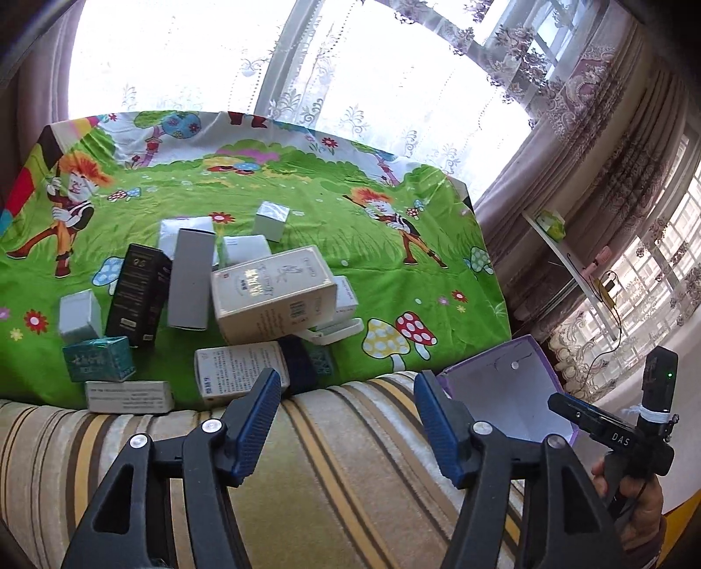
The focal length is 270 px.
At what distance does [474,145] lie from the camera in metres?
0.818

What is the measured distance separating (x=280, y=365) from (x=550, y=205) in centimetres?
140.1

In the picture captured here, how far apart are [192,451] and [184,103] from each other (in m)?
0.795

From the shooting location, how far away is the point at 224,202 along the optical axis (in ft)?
1.222

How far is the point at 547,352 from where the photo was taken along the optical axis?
1479 mm

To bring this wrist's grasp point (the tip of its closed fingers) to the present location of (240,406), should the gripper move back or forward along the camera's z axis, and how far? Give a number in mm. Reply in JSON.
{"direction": "back", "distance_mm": 46}

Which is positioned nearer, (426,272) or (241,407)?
(241,407)

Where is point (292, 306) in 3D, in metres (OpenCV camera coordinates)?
(-0.041, 0.003, 0.206)

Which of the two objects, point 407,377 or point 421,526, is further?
point 407,377

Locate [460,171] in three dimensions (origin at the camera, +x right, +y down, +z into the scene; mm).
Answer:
(446, -512, 895)

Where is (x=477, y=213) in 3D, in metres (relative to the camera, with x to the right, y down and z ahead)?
(0.563, -0.383, 1.014)

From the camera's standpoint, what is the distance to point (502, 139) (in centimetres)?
81.2

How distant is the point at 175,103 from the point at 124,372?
699 mm

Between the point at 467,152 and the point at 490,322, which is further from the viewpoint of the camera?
the point at 467,152

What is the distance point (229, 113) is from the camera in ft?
1.585

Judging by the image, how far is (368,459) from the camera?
147 mm

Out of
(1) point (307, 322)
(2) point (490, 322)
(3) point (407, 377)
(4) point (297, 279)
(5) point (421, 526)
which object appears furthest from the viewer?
(2) point (490, 322)

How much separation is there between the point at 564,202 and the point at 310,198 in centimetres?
140.5

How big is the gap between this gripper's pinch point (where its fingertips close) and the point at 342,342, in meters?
0.161

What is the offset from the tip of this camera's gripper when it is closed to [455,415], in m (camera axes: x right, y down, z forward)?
(0.038, 0.004, -0.049)

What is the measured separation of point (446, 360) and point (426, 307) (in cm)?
8.7

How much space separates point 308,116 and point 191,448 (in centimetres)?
76.8

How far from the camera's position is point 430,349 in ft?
1.098

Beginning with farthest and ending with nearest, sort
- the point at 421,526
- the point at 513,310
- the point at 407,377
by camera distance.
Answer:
1. the point at 513,310
2. the point at 407,377
3. the point at 421,526

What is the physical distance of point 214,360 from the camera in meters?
0.183

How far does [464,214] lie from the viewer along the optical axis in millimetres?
522

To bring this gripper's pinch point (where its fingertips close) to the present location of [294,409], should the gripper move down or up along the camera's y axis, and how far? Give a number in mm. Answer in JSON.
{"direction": "down", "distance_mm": 43}
